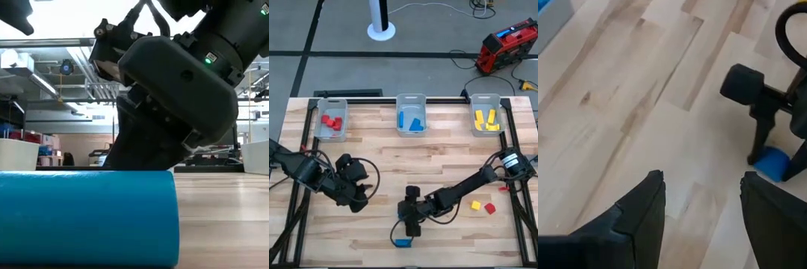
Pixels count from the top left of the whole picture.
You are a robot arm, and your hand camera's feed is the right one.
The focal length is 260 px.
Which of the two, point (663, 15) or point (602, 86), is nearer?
point (602, 86)

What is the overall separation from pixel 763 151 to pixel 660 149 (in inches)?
4.96

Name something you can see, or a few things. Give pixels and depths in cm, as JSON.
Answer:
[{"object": "block", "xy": [771, 164], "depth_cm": 31.6}]

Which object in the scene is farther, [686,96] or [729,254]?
[686,96]

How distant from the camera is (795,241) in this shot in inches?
2.48

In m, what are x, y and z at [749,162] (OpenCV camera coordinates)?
(0.096, 0.034, 0.320)

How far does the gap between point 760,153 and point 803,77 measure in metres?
0.105

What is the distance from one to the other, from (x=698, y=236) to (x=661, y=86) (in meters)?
0.195

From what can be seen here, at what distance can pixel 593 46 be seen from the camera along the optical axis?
0.374 meters

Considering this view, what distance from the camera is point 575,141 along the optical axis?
12.66 inches

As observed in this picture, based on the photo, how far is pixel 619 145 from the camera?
12.69 inches

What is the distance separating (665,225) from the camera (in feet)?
0.956

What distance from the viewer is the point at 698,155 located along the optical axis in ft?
1.060

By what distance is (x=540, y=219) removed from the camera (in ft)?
0.944

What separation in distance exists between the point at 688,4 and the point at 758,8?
11.3cm

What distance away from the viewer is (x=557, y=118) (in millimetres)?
331

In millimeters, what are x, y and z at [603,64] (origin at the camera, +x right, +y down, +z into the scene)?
(-94, -97, 364)
